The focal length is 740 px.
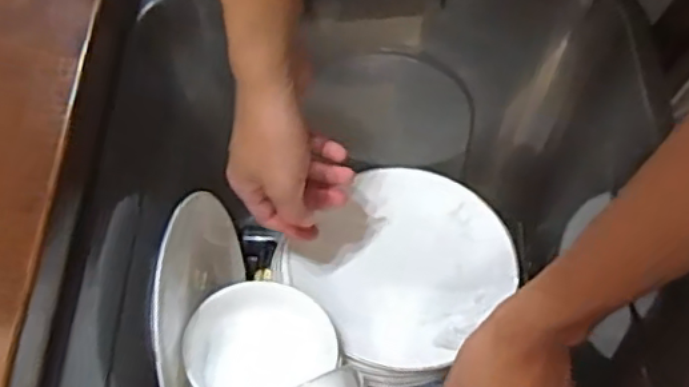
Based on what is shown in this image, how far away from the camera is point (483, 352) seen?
1.524ft

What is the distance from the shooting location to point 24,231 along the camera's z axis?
0.362 metres

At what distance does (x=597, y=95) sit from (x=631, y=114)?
0.042 meters

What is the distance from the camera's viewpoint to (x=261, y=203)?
527mm

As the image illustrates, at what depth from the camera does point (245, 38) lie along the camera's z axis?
0.434 m

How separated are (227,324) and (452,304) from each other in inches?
7.15

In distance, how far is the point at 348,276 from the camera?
0.613 metres

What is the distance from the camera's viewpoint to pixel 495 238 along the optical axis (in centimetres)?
62.6

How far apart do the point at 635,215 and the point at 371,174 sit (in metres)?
0.312

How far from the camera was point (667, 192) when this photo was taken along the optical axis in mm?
346

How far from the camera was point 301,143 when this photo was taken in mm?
479

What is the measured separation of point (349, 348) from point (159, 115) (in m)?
0.227

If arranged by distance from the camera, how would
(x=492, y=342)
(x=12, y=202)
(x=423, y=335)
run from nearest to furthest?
(x=12, y=202), (x=492, y=342), (x=423, y=335)

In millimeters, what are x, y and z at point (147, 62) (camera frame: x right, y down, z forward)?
(-139, -92, 525)

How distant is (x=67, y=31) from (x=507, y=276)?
1.240 feet

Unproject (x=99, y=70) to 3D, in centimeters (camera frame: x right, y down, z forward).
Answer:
(-14.8, -7.4, 44.9)

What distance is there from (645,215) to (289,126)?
21.4 cm

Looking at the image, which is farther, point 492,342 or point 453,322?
point 453,322

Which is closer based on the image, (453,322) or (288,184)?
(288,184)

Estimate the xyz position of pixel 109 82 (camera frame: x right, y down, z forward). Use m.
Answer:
(-0.147, -0.069, 0.465)

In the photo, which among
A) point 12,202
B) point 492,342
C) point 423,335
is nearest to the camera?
point 12,202

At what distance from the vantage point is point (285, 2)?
43.3cm
